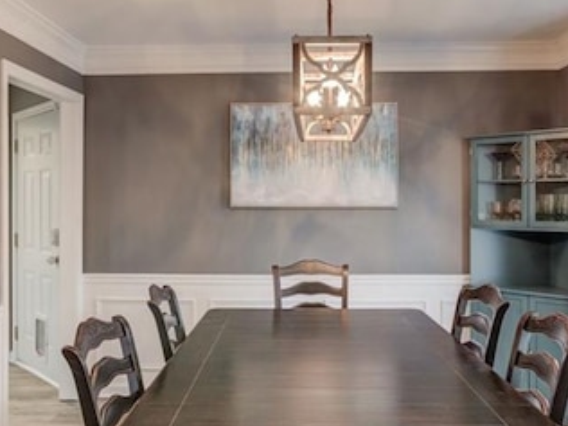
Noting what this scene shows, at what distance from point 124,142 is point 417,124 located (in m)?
2.18

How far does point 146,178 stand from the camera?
4.07 meters

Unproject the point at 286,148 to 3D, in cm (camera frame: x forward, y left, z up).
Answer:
(401, -2, 48)

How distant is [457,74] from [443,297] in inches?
64.7

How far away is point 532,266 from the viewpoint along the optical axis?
13.1 ft

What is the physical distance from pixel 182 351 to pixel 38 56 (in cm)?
223

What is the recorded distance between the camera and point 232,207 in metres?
4.04

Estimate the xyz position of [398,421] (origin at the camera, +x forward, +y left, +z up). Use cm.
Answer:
(156, -32, -59)

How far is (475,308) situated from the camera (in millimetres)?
3872

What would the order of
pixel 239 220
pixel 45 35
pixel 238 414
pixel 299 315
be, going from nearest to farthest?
pixel 238 414 → pixel 299 315 → pixel 45 35 → pixel 239 220

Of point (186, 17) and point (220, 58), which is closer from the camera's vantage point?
point (186, 17)

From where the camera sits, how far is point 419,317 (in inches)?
113

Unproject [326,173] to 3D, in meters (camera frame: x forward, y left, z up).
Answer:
(4.01, -0.31, 0.29)

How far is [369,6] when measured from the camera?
3140mm

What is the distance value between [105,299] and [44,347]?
97 cm

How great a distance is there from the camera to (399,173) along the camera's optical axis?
404 cm

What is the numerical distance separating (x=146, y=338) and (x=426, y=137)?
256 centimetres

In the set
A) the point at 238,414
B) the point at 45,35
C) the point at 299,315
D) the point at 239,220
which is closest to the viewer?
the point at 238,414

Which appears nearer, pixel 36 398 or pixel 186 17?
pixel 186 17

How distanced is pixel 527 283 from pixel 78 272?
3.30m

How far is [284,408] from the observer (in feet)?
5.41

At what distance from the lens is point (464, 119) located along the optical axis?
13.2 feet
